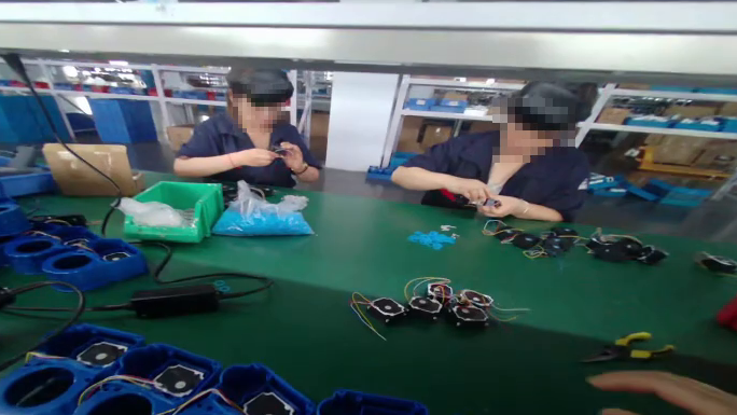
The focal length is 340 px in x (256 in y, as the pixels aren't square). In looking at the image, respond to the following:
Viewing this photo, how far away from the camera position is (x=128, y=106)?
530.9cm

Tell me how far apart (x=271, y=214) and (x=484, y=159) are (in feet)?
2.259

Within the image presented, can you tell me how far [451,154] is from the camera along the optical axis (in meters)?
1.165

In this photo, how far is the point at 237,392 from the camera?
0.281 m

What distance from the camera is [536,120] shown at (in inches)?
36.92

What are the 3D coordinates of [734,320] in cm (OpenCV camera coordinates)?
(60.7, 25.7, 60.8)

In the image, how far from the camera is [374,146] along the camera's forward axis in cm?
421.0

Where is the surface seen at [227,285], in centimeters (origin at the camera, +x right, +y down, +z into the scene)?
(-24.8, 18.0, 54.2)

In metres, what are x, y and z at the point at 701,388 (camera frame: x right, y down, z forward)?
(0.207, 0.151, 0.211)

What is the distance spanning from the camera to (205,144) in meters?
1.166

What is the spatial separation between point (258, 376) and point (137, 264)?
0.400 meters

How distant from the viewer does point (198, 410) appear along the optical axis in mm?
249

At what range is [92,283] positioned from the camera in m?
0.471

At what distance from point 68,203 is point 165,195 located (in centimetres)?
27.7

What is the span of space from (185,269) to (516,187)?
0.963 m

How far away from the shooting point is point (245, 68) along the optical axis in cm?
102.5

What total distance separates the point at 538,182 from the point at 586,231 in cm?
22.2
